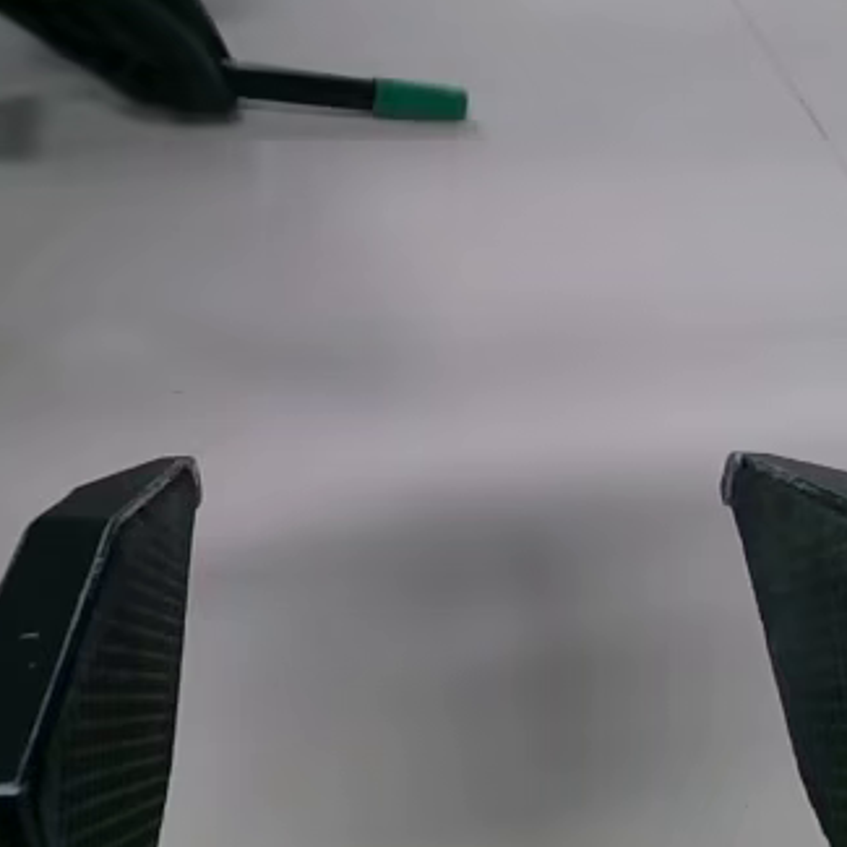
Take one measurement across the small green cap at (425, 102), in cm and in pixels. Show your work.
Actual size ≈ 3.1 cm
Edge pixels: (377, 97), (467, 107)
Apparent size = √((467 - 377)² + (107 - 97)²) = 91 px
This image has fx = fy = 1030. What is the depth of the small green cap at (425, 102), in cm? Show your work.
Depth = focal length · actual size / apparent size = 1030 · 3.1 / 91 = 35.1 cm
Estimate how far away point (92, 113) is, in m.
0.319
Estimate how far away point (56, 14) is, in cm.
30.0
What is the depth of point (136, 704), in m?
0.075
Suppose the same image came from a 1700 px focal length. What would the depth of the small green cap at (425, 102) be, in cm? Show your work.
Depth = focal length · actual size / apparent size = 1700 · 3.1 / 91 = 57.9 cm
